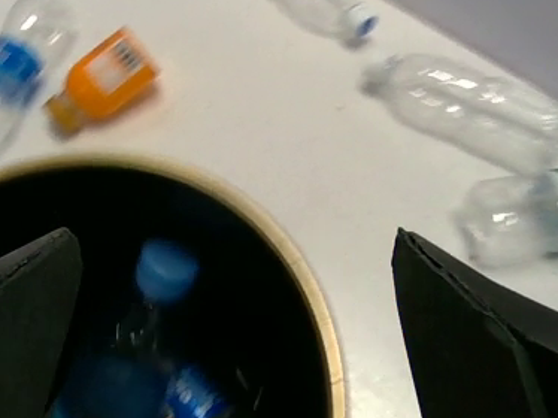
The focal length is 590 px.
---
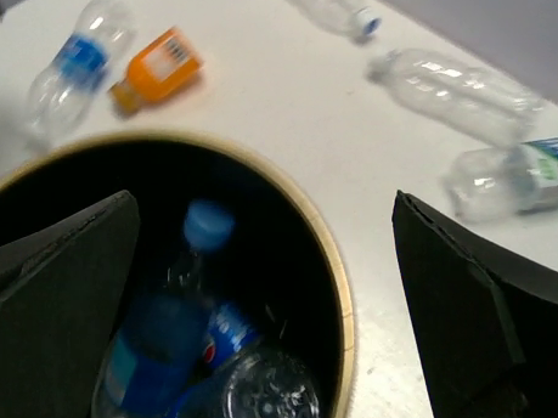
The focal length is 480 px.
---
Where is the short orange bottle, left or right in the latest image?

left

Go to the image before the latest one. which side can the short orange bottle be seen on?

left

